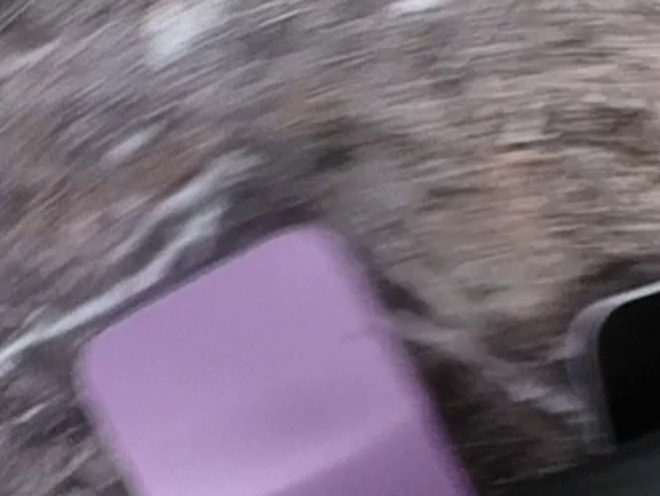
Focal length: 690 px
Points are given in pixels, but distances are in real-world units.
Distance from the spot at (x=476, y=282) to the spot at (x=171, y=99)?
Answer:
87 mm
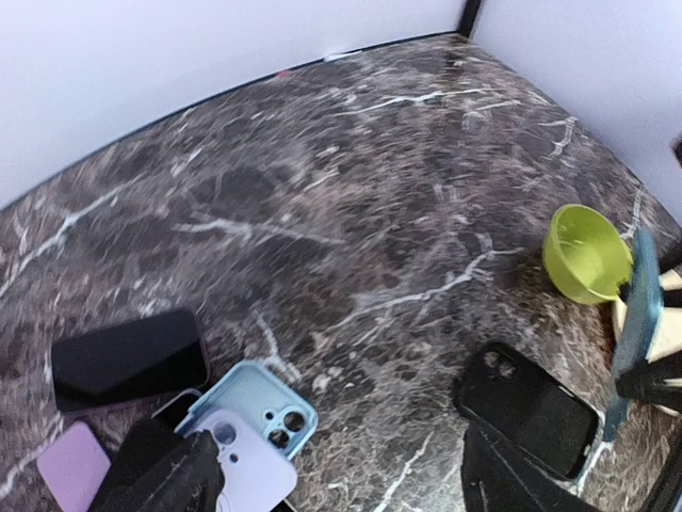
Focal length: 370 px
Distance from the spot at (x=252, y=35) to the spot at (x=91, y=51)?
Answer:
218 mm
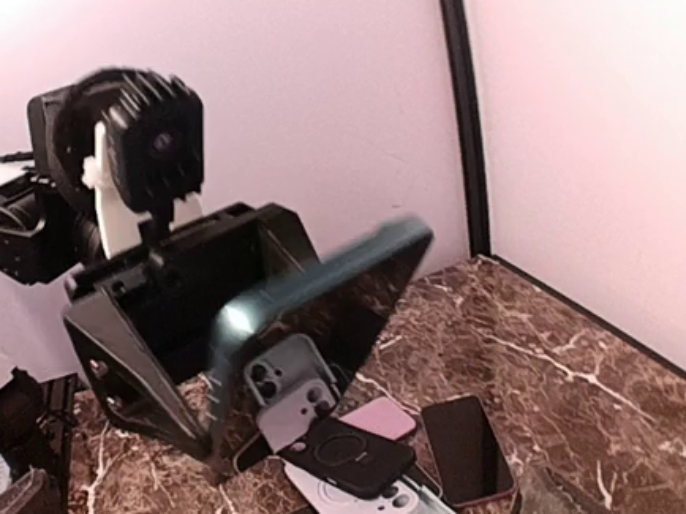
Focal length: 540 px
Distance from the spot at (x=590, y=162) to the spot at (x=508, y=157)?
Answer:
182 mm
